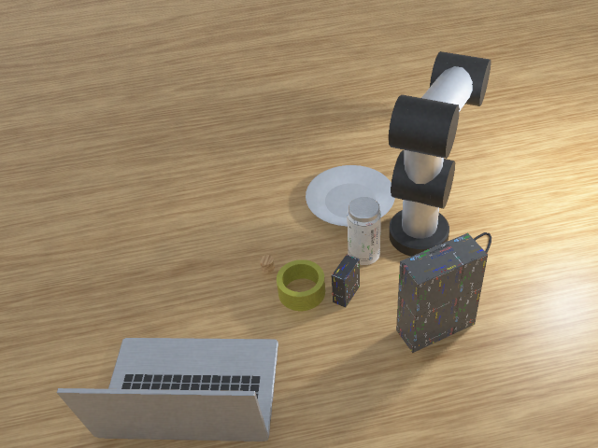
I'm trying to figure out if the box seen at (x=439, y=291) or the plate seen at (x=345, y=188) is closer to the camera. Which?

The box

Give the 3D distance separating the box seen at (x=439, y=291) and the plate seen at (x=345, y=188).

Around 0.51 m

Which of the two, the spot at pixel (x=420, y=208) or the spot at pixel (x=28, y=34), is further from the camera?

The spot at pixel (x=28, y=34)

